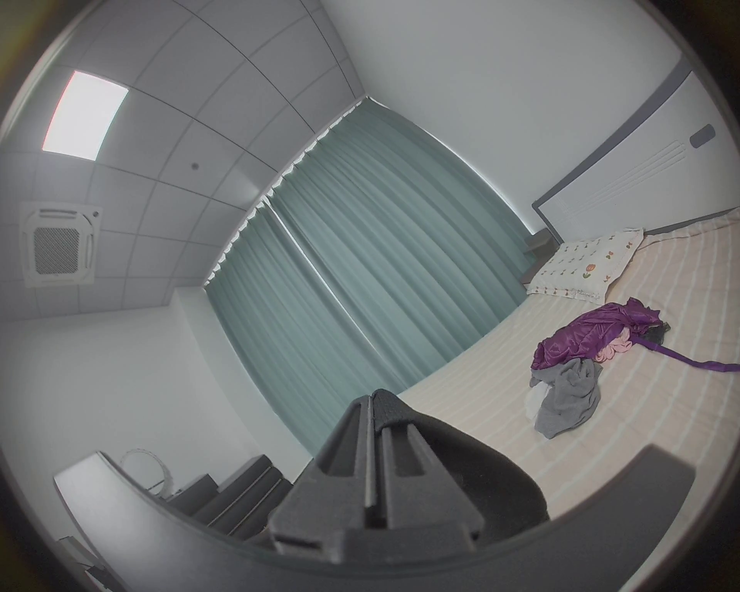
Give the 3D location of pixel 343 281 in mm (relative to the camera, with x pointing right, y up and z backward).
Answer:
(-240, 137, -1803)

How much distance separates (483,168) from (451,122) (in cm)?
44.8

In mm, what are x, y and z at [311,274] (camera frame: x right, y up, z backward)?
(-568, 206, -1892)

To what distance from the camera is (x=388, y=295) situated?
169.6 centimetres

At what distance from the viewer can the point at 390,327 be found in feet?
5.585

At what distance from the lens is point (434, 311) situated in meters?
1.598

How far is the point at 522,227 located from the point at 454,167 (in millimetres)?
786

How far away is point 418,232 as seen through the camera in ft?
5.280

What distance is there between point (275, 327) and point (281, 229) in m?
1.061

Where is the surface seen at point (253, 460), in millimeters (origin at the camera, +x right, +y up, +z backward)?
(-1272, -1792, -1593)

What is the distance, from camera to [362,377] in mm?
1793

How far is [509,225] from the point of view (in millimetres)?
1422

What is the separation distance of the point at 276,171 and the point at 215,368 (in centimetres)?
238.4

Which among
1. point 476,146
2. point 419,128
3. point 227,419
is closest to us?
point 476,146

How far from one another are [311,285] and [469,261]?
4.743 feet

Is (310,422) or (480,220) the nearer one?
(480,220)

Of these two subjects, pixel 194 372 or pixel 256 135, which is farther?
pixel 194 372

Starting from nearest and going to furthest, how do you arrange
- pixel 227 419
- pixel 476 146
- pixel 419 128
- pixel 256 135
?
1. pixel 476 146
2. pixel 256 135
3. pixel 419 128
4. pixel 227 419

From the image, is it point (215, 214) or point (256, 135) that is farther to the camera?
point (215, 214)

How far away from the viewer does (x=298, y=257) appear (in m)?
1.928

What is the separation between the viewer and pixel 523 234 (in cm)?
139.5

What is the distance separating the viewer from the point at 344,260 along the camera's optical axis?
1794 mm

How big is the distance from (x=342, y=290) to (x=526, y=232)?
67.38 inches
